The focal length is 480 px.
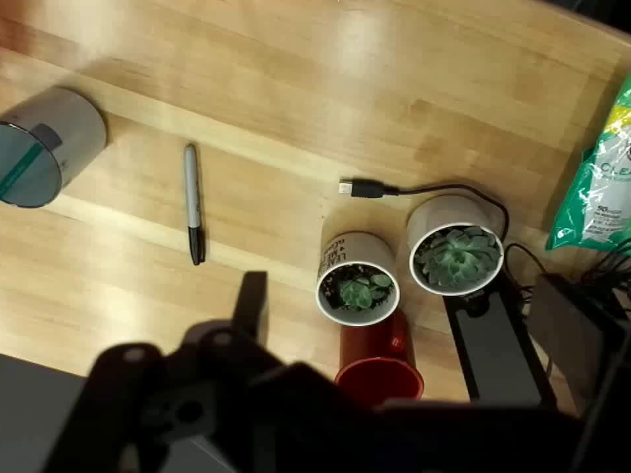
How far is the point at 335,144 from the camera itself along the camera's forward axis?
436 mm

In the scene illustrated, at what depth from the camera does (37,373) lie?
150.0cm

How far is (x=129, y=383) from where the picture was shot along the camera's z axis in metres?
0.096

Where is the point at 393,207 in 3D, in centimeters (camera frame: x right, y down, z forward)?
(7.5, -2.8, 46.7)

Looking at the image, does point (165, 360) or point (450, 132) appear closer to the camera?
point (165, 360)

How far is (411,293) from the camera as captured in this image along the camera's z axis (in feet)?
1.721

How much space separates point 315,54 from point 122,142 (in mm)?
198

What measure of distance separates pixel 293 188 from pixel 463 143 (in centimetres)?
16.0

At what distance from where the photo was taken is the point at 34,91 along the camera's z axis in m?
0.430

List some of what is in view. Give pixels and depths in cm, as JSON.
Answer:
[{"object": "small green plant", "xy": [361, 292], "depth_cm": 46.3}, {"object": "marker", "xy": [193, 203], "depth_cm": 46.9}, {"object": "tabletop", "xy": [271, 119], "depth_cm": 42.7}]

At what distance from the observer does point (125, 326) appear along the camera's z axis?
1.926 feet

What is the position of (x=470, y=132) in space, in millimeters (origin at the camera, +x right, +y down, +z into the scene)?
(135, -91, 420)

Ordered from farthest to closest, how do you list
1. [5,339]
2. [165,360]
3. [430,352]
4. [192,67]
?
[5,339], [430,352], [192,67], [165,360]

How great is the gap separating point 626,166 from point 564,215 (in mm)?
61

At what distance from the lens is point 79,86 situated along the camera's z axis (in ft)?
1.390

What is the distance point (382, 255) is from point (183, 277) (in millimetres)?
225

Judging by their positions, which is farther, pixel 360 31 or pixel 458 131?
pixel 458 131

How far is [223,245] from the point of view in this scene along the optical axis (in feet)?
1.662
